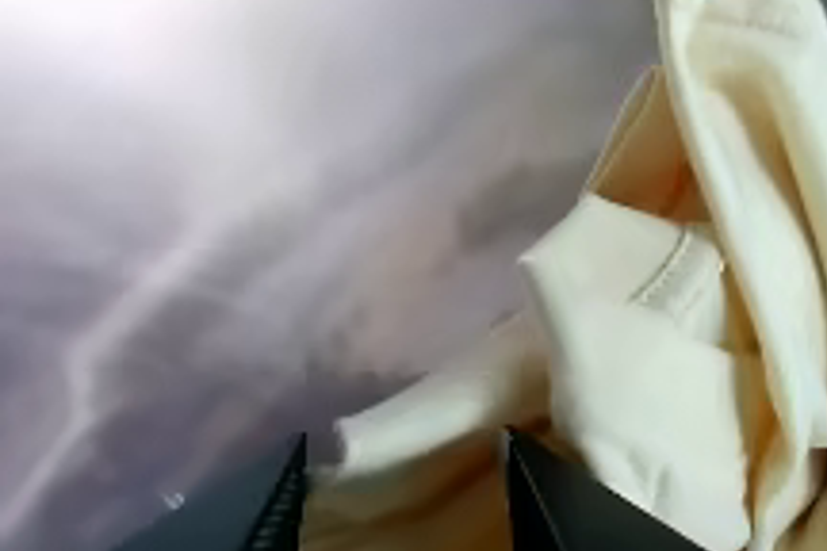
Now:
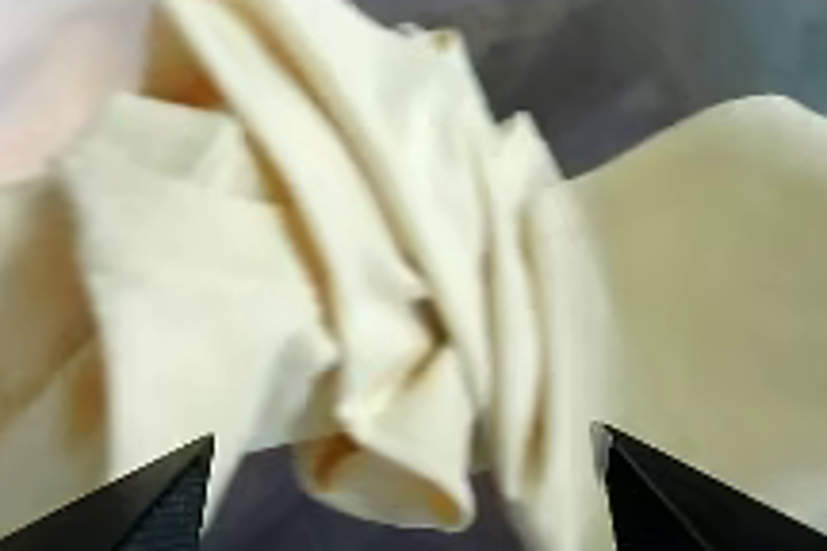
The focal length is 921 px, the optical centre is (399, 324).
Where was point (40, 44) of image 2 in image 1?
[497, 59]
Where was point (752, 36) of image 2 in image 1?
out of view
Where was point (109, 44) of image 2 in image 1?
[561, 68]
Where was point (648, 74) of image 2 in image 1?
out of view
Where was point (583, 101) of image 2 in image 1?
out of view
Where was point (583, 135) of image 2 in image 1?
out of view
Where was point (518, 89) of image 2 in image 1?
out of view
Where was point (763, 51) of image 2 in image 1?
out of view
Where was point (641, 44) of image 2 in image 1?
out of view
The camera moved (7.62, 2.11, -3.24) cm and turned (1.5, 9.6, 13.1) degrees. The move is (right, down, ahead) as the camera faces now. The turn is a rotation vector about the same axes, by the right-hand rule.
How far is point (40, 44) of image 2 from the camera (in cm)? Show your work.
In image 1: (497, 59)
Lens distortion: small
With the camera's turn undone = (497, 59) rotated by (-1.5, -9.6, -13.1) degrees = (284, 87)
Shift in x = 284 − 40 = 244 px
Pixels from centre = 284 − 399 = -115 px
Depth = (focal length × move right − pixels from centre × move ahead) ÷ shift = (921 × 7.62 − (-115) × (-3.24)) ÷ 244 = (7018.02 − 372.6) ÷ 244 = 6645.42 ÷ 244 = 27.2 cm
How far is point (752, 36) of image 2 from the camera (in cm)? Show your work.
In image 1: out of view, so can't triangulate
Estimated depth ≈ 58.3 cm
